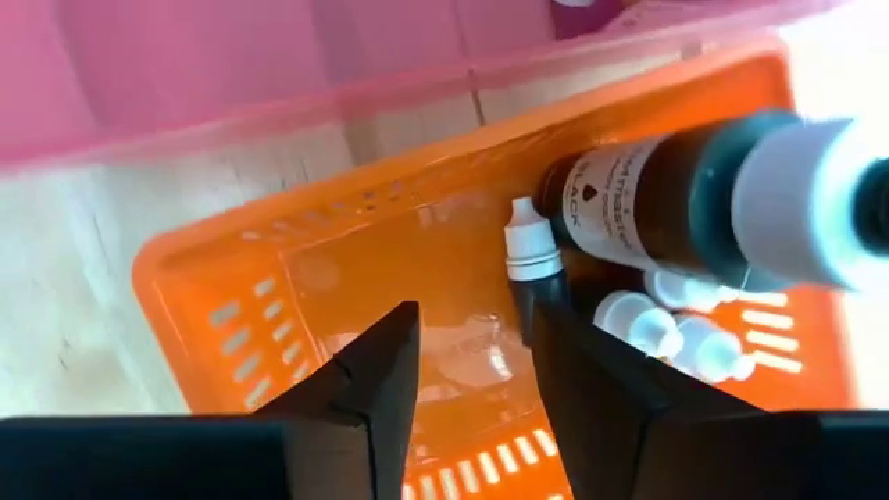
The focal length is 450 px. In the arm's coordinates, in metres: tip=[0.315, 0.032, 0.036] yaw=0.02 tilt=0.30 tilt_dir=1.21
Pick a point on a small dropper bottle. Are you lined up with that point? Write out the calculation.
Small dropper bottle: pixel (532, 271)
Spot straight below the gripper: (458, 291)
Gap right in the image ≈ 0.021 m
Gap up in the image ≈ 0.009 m
Image right, in the arm's axes = (cos(yaw), sin(yaw)) = (cos(0.02), sin(0.02)) = (1.000, 0.020)
Image up, in the arm's axes = (-sin(yaw), cos(yaw)) = (-0.020, 1.000)
Move = gap right × image right + gap up × image up = 0.021 × (1.000, 0.020) + 0.009 × (-0.020, 1.000) = (0.021, 0.009) m
Goal = tip + move = (0.315, 0.032) + (0.021, 0.009) = (0.336, 0.041) m
Distance to move = √(0.021² + 0.009²) = 0.023 m
Lined up (within 0.02 m)? 0.023 ≥ 0.02, so no
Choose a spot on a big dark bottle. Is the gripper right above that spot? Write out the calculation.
Big dark bottle: pixel (653, 209)
Spot straight below the gripper: (458, 291)
Gap right in the image ≈ 0.031 m
Gap up in the image ≈ 0.027 m
Image right, in the arm's axes = (cos(yaw), sin(yaw)) = (cos(0.02), sin(0.02)) = (1.000, 0.020)
Image up, in the arm's axes = (-sin(yaw), cos(yaw)) = (-0.020, 1.000)
Move = gap right × image right + gap up × image up = 0.031 × (1.000, 0.020) + 0.027 × (-0.020, 1.000) = (0.030, 0.028) m
Goal = tip + move = (0.315, 0.032) + (0.030, 0.028) = (0.345, 0.060) m
Distance to move = √(0.030² + 0.028²) = 0.041 m
Lined up (within 0.02 m)? 0.041 ≥ 0.02, so no
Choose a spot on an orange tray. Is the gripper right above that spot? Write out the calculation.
Orange tray: pixel (209, 300)
Spot straight below the gripper: (458, 291)
Gap right in the image ≈ -0.064 m
Gap up in the image ≈ 0.006 m
Image right, in the arm's axes = (cos(yaw), sin(yaw)) = (cos(0.02), sin(0.02)) = (1.000, 0.020)
Image up, in the arm's axes = (-sin(yaw), cos(yaw)) = (-0.020, 1.000)
Move = gap right × image right + gap up × image up = -0.064 × (1.000, 0.020) + 0.006 × (-0.020, 1.000) = (-0.064, 0.005) m
Goal = tip + move = (0.315, 0.032) + (-0.064, 0.005) = (0.251, 0.037) m
Distance to move = √((-0.064)² + 0.005²) = 0.064 m
Lined up (within 0.02 m)? 0.064 ≥ 0.02, so no
